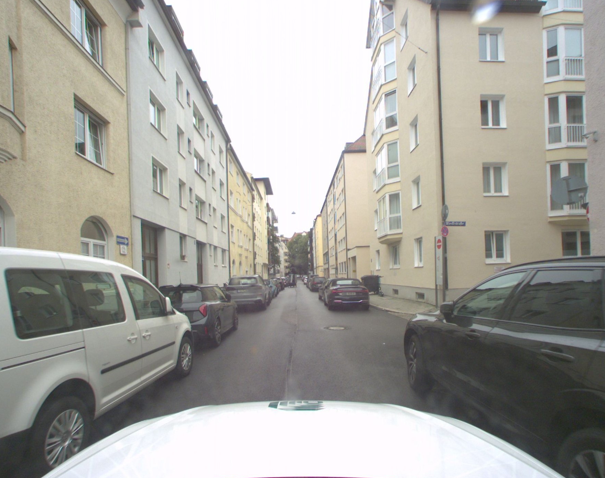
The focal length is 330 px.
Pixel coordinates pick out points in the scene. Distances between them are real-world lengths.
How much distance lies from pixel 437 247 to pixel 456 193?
7.74ft

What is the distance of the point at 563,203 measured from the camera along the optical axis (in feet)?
23.9

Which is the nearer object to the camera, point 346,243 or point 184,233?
point 184,233

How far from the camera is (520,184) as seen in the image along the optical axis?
567 inches

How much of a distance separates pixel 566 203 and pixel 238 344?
25.0 ft

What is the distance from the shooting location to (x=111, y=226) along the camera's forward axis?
10771 mm

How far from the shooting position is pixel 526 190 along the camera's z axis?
14.4 meters

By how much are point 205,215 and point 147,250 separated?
28.0ft

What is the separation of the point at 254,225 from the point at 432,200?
37156 millimetres

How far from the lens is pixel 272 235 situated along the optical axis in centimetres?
7358

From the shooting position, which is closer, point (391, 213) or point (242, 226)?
point (391, 213)

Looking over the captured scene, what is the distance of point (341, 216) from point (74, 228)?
3324 centimetres

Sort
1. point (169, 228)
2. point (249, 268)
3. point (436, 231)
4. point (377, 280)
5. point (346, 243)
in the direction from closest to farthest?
point (436, 231) < point (169, 228) < point (377, 280) < point (346, 243) < point (249, 268)

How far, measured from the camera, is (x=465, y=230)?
13.9 metres

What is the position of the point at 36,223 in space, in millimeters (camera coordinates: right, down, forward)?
(-6141, -337, 7546)

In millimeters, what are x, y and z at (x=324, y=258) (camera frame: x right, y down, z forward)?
(4422, 4107, 68185)

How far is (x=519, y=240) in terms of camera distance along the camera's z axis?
14.1 metres

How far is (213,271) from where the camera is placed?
23127 mm

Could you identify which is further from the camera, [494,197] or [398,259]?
[398,259]

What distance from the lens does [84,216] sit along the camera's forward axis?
9.35 meters

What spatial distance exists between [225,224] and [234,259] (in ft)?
16.2

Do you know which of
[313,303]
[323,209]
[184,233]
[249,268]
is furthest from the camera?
[323,209]

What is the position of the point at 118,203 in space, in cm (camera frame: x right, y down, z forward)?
(-627, -117, 1130)
